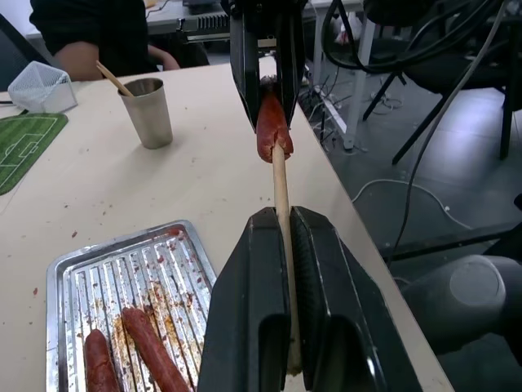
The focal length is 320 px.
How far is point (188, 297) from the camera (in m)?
0.28
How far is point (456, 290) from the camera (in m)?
0.42
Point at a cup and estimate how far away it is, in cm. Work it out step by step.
Location: (148, 111)
Edge pixels: (139, 79), (154, 149)
Size in the image = √((154 − 139)² + (149 − 79)²) = 72 px
Actual size ≈ 10.2 cm
Distance = focal length × actual size / size in the image = 320 × 10.2 / 72 = 45.3 cm
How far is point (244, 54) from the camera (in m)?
0.17
